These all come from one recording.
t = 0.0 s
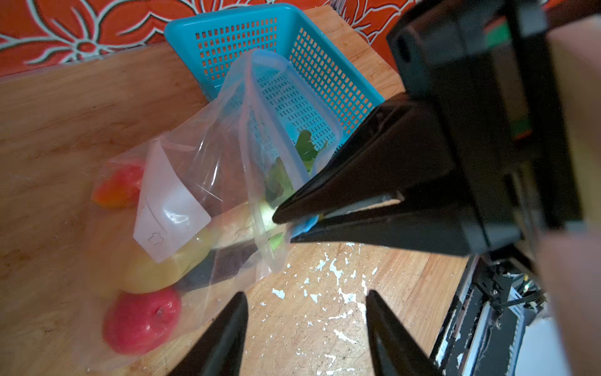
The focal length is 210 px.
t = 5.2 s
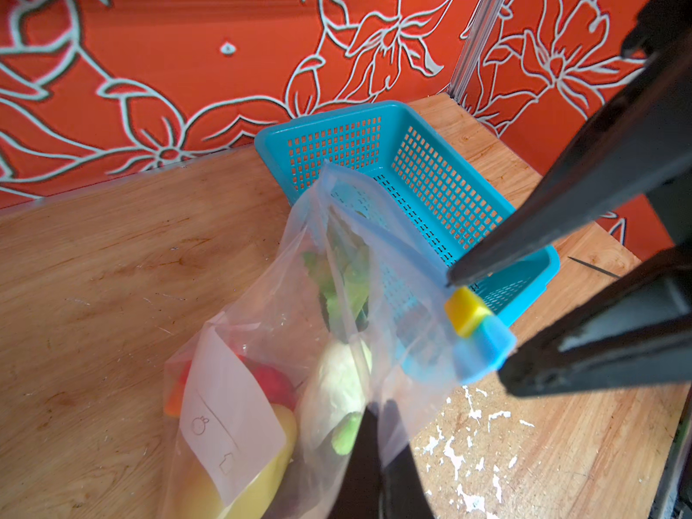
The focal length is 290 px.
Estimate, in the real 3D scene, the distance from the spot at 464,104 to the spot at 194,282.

0.782 m

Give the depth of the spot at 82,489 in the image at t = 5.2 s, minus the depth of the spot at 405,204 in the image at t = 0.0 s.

0.203 m

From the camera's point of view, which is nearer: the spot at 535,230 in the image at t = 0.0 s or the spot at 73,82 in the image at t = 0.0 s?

The spot at 535,230 in the image at t = 0.0 s

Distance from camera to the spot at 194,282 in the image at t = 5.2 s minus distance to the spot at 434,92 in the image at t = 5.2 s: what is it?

-0.355 m

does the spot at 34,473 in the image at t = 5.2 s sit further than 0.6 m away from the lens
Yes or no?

No

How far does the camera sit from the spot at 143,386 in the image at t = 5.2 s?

0.326 m

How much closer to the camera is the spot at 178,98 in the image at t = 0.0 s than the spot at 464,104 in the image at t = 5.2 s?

0.396 m

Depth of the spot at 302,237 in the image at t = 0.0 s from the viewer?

0.100 m

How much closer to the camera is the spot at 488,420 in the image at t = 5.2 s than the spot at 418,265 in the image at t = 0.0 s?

0.051 m

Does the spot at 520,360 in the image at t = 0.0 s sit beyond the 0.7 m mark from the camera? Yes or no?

No

